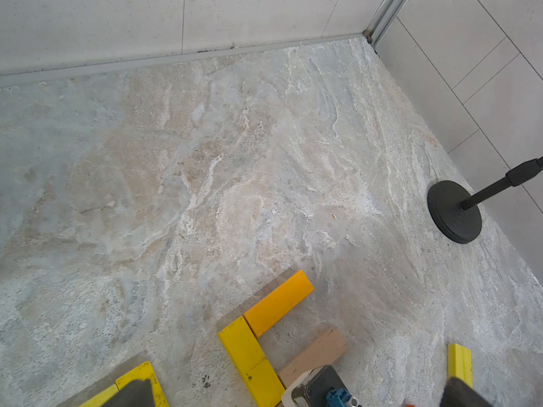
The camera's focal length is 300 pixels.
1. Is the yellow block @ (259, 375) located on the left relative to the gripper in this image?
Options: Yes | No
Yes
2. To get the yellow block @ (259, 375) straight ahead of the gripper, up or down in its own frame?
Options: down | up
down
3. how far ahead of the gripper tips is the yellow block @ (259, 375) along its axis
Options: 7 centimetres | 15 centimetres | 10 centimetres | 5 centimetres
15 centimetres
